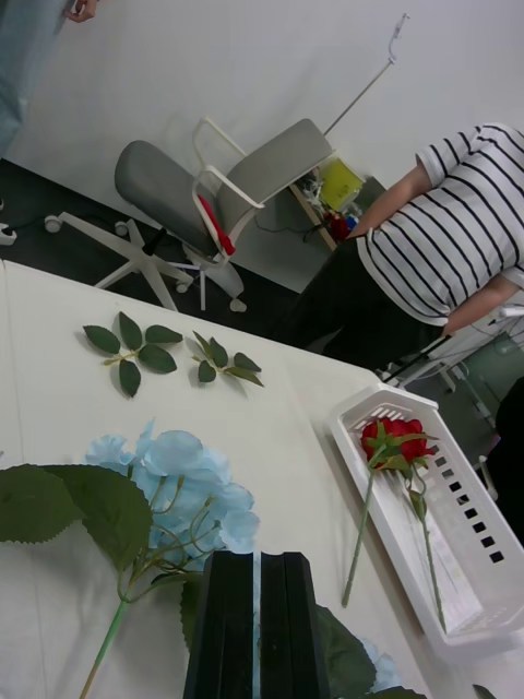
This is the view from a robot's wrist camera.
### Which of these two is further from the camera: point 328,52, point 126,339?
point 328,52

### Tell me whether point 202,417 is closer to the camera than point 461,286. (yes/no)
Yes.

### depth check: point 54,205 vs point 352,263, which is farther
point 54,205

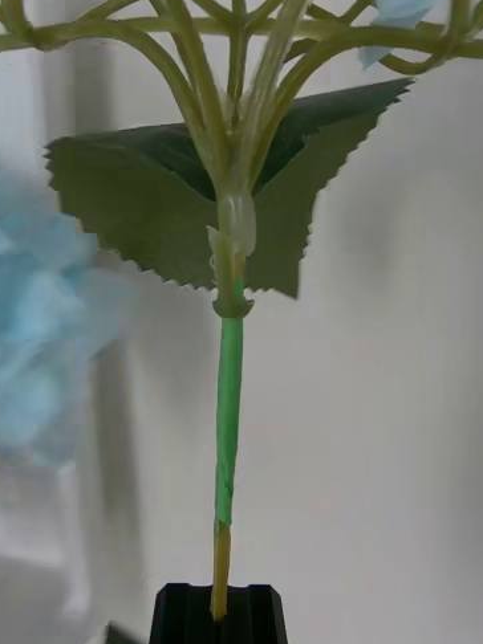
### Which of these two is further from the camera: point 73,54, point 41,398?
point 73,54

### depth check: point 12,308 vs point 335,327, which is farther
point 335,327

